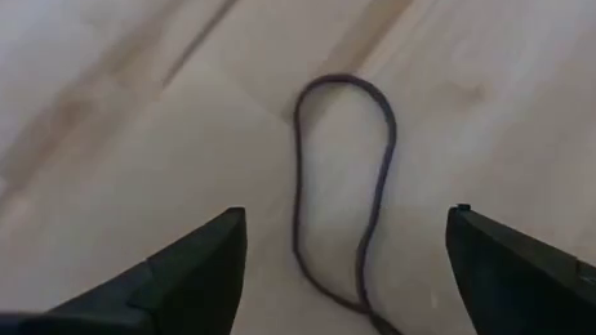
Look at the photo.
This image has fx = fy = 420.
Estimate how far point (x=426, y=156) lies from point (x=480, y=21) in the physical scene. 5.0 cm.
What depth would a depth sensor at the camera report for point (x=456, y=322)? 12.7 cm.
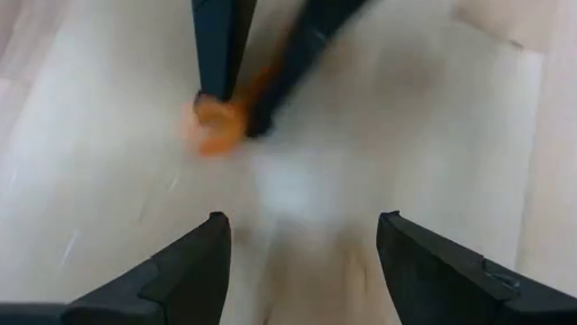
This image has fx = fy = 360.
Estimate how far point (x=313, y=202) lies from point (x=391, y=31) in the physical scene. 7.2 cm.
What depth would a depth sensor at the camera report for point (x=178, y=194)? 11.3 cm.
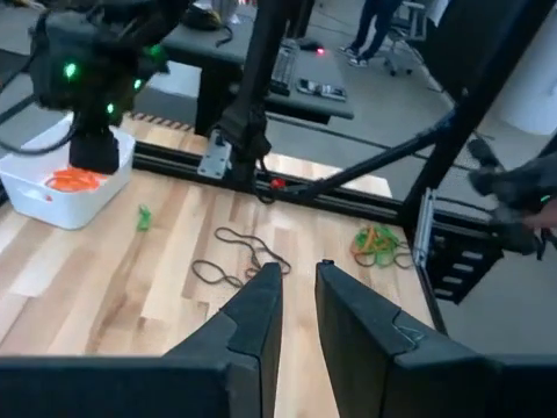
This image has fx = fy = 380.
Estimate how far point (x=467, y=53) lies from point (x=429, y=50) in the physical scene. 88.3 cm.
What depth would a depth sensor at the camera report for point (x=429, y=50)? 491.9 cm.
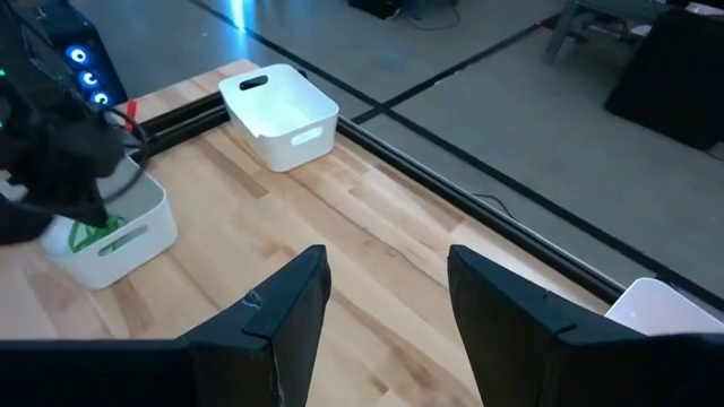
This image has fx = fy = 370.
Estimate how far point (x=674, y=150) lies from point (x=304, y=179) in the physical scene. 238.0 cm.
What depth would a depth sensor at the camera report for point (x=304, y=179)? 60.0 cm.
